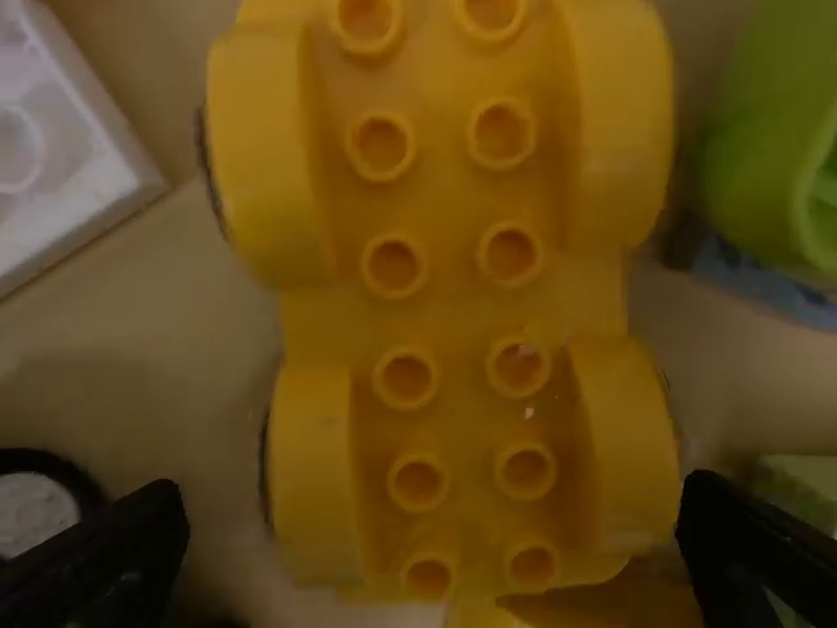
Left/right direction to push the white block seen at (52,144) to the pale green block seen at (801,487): right.
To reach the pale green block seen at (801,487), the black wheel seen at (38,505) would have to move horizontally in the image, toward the right.
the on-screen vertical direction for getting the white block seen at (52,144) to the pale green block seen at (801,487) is down
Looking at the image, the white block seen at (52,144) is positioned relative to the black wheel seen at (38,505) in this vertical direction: up.
